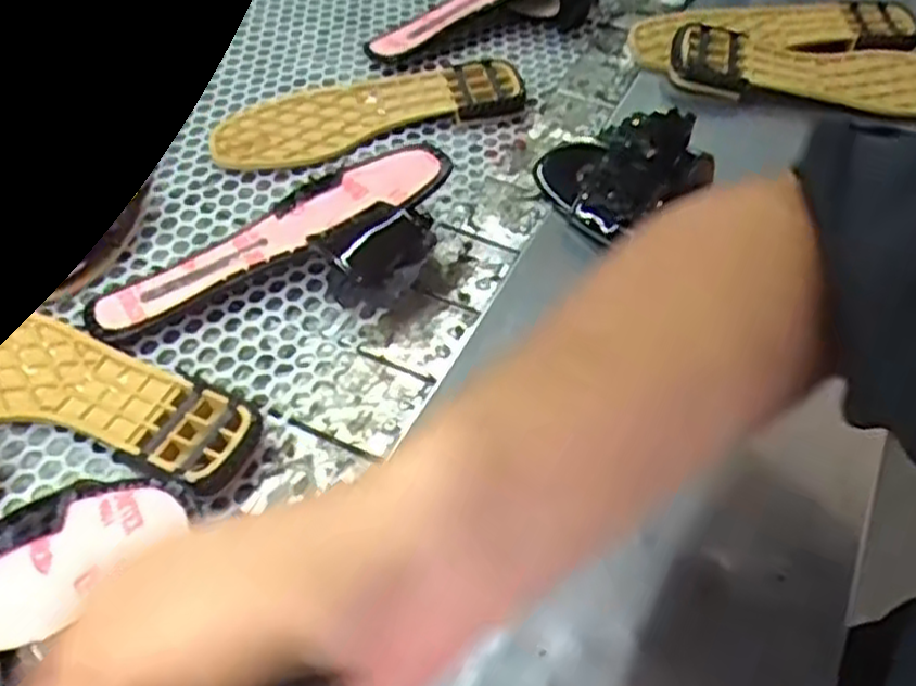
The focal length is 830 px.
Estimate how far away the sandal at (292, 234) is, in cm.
56.8
